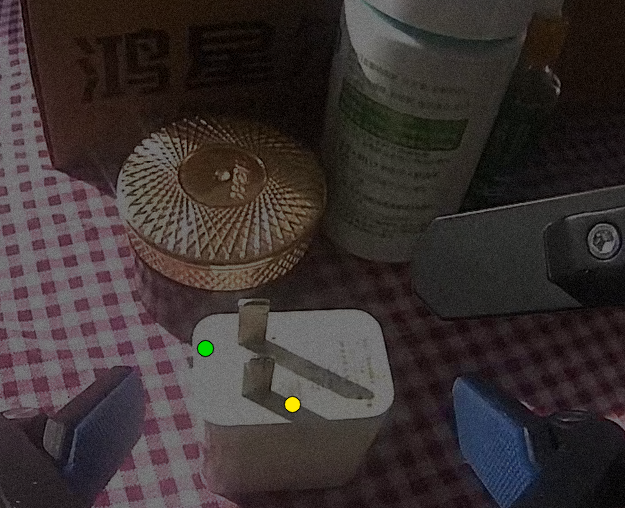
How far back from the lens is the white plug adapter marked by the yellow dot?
roughly 0.133 m
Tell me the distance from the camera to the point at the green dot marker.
roughly 0.136 m
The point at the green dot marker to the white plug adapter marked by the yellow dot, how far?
roughly 0.021 m
